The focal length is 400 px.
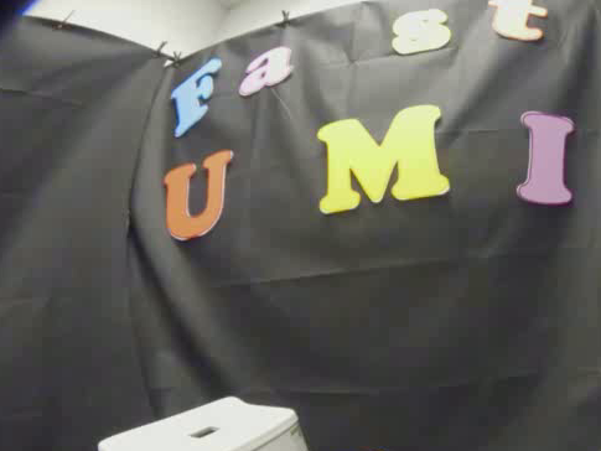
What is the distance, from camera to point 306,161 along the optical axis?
50.28 inches

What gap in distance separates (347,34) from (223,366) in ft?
4.618

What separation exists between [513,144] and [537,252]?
361 millimetres

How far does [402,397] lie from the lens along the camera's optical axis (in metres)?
1.032

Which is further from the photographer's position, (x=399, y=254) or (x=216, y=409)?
(x=399, y=254)

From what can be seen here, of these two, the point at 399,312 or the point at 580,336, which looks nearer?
the point at 580,336

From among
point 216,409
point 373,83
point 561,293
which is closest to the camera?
point 216,409

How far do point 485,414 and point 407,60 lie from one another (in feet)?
4.288

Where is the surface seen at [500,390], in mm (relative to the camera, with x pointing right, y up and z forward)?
(523, -525, 904)

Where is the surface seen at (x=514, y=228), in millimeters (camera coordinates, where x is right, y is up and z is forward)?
(561, 1, 949)

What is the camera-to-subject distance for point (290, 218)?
127.3 cm

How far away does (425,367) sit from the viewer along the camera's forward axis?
3.319ft

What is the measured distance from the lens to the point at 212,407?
0.757 meters

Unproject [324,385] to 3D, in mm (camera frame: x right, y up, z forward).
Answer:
(43, -553, 1153)

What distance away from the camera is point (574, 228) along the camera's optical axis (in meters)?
0.865

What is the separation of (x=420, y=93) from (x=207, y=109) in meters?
0.860

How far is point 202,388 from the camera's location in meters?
1.380

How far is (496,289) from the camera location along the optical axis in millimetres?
951

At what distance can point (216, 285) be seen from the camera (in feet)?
4.552

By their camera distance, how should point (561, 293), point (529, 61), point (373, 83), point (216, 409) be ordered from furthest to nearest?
point (373, 83)
point (529, 61)
point (561, 293)
point (216, 409)

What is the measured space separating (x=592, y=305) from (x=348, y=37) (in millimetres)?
1339

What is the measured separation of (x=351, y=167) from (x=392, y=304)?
47.8 cm

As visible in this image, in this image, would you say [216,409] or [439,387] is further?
[439,387]
